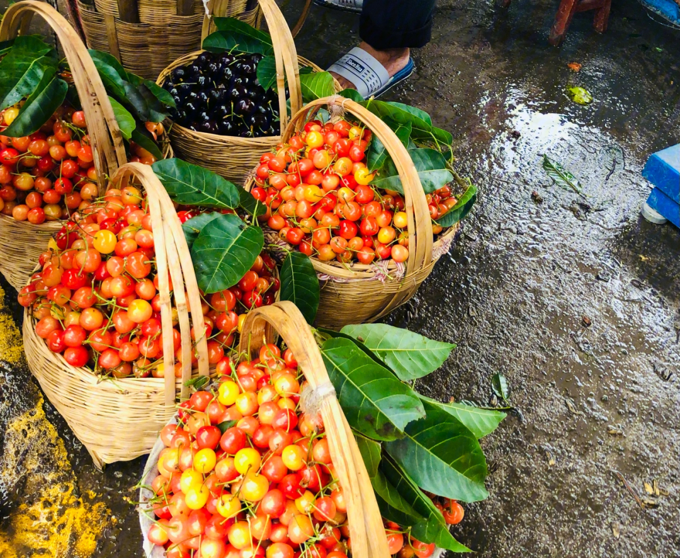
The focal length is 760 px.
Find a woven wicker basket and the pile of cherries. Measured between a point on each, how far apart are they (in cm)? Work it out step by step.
Woven wicker basket: at (129, 393), depth ≈ 72.7 cm
Pile of cherries: at (124, 294), depth ≈ 73.8 cm
Difference in the image plane ≈ 9.5 cm
Depth difference = 73.8 - 72.7 = 1.1 cm
Straight-line distance = √(difference in the image plane² + depth difference²) = √(9.5² + 1.1²) = 9.6 cm
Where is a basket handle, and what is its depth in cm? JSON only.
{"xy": [177, 271], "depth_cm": 68.2}
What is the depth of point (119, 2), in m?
1.061
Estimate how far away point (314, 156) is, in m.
0.892
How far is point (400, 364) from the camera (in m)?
0.771
